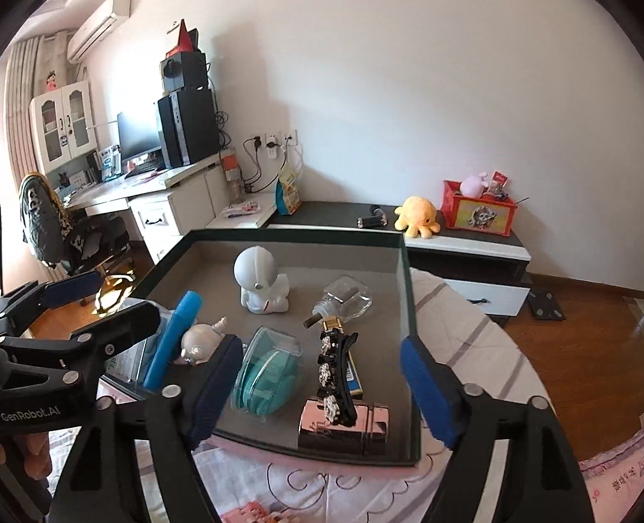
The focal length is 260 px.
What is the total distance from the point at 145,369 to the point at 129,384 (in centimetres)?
2.2

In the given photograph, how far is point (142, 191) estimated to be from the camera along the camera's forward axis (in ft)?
2.90

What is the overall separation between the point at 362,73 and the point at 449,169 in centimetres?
60.7

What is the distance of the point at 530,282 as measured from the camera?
2.867 ft

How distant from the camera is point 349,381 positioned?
0.17m

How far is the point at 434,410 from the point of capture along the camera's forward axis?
69 millimetres

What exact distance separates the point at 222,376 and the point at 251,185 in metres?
1.38

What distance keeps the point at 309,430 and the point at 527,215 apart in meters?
1.50

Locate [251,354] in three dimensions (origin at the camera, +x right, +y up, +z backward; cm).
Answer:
(-4.8, -6.3, -16.4)

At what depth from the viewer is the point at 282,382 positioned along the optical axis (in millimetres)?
159

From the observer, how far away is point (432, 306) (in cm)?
25.4

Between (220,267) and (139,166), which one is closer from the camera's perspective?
(220,267)

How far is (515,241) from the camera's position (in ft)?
3.03

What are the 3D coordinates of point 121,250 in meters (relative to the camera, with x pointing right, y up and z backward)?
(-1.356, 0.091, -1.371)

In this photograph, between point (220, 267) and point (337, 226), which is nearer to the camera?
point (220, 267)

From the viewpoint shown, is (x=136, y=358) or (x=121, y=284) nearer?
(x=136, y=358)

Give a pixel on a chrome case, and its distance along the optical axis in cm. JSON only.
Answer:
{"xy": [345, 430], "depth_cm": 12.3}

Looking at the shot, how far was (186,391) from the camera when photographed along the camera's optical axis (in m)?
0.07

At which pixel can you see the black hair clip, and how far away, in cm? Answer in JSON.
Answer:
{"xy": [337, 377], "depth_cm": 14.7}
